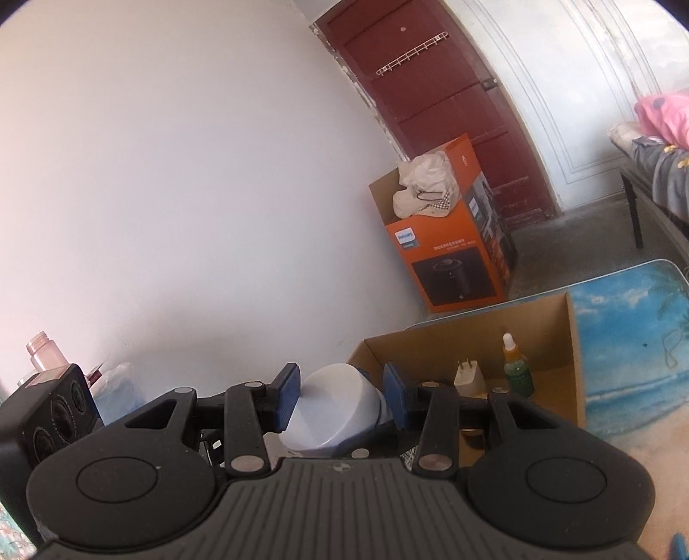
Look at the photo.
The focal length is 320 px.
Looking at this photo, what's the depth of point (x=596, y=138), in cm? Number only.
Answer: 120.4
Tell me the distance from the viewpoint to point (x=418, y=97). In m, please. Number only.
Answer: 1.636
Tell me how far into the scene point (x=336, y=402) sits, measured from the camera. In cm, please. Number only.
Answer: 12.9
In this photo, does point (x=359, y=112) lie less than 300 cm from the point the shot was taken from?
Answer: Yes.
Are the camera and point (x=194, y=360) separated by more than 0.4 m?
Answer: Yes.
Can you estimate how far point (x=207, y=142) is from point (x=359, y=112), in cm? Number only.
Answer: 111.7
